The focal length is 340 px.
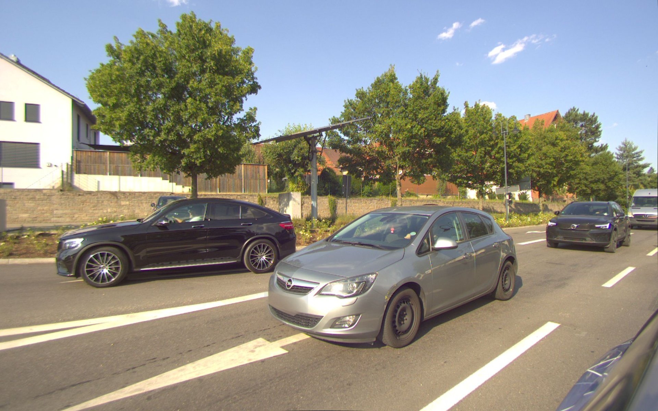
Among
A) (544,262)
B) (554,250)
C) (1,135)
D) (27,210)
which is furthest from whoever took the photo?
(1,135)

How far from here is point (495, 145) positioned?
2404 centimetres

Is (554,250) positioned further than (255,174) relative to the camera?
No

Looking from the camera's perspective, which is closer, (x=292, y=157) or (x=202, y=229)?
(x=202, y=229)

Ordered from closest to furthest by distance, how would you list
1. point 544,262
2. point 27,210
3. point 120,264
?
point 120,264 → point 544,262 → point 27,210

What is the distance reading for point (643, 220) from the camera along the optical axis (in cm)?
2097

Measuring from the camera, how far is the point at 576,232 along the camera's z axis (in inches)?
432

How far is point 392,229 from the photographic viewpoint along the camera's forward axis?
18.4 ft

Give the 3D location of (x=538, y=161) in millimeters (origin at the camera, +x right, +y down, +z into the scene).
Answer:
(18206, -3302, 28891)

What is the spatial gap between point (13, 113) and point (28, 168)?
158 inches

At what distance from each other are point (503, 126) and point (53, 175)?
33.2m

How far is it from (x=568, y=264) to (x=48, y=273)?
11734 millimetres

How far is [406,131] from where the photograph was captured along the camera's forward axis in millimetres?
14554

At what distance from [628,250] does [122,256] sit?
46.9 feet

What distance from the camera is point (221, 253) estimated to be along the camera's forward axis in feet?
23.0

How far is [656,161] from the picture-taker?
5159 centimetres

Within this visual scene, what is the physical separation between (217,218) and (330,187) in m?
23.3

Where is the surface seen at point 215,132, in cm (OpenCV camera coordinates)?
(-355, -218, 1106)

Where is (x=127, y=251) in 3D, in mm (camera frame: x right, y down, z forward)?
(-3557, 871, 6129)

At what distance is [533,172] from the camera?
2892 cm

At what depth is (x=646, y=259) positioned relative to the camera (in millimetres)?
9008

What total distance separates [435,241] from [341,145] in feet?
47.1

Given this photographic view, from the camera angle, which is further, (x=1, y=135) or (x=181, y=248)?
(x=1, y=135)
